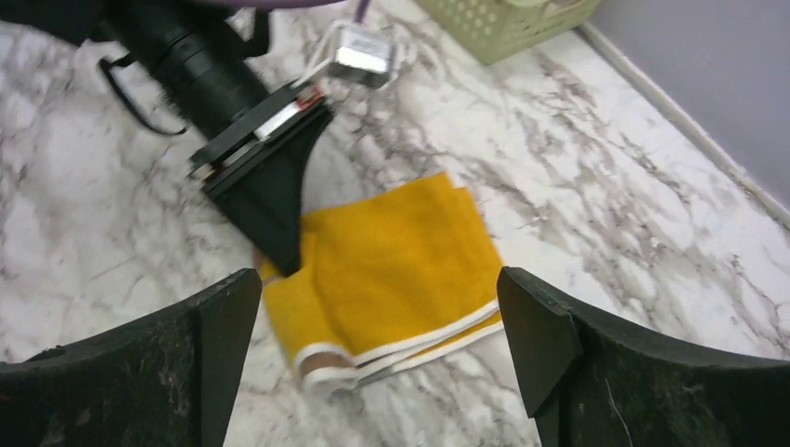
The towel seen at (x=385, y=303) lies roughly 6in from the fingertips.
